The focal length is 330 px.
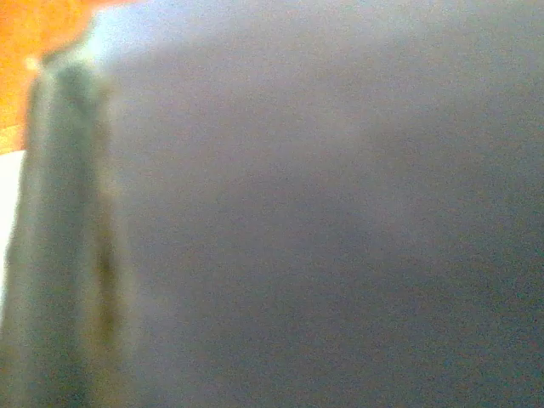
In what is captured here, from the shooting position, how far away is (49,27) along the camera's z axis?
7.29 inches

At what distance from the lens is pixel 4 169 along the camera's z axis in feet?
0.575

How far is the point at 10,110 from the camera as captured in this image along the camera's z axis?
0.548 ft
